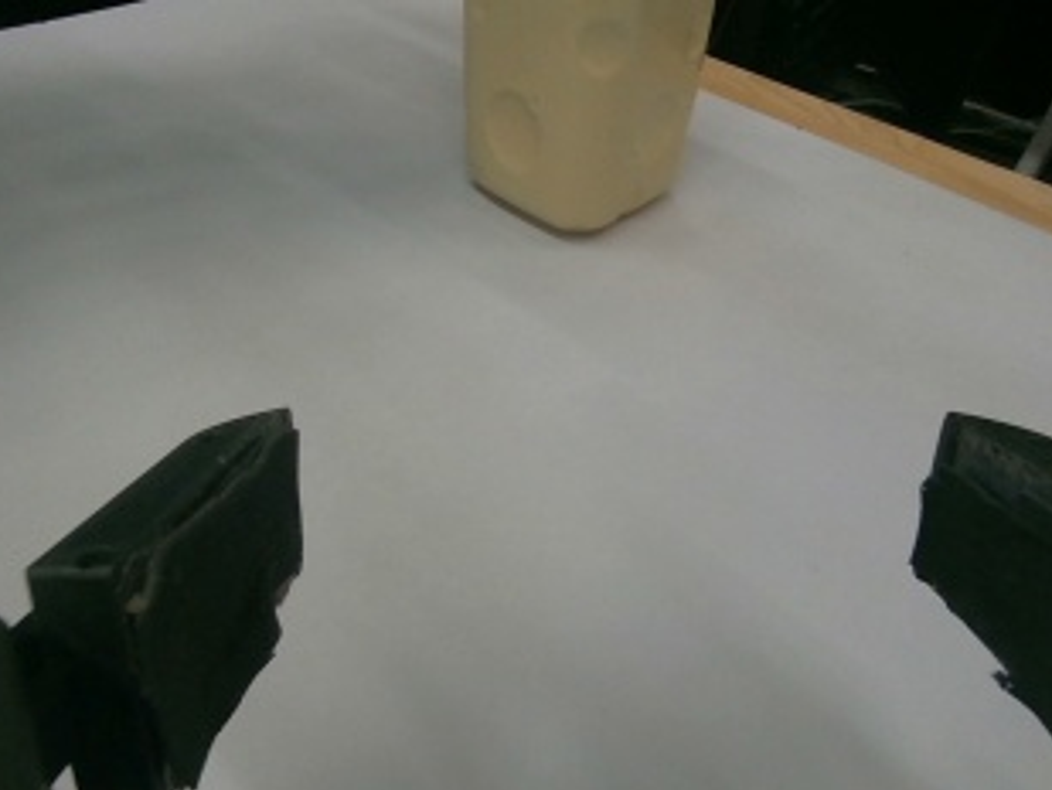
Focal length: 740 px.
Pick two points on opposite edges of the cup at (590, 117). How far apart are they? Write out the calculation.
Actual size ≈ 9.5 cm
Edges: (468, 117), (689, 117)
Size in pixels = 689 - 468 = 221 px
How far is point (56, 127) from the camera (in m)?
0.37
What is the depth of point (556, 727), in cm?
18.2
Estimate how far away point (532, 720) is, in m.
0.18
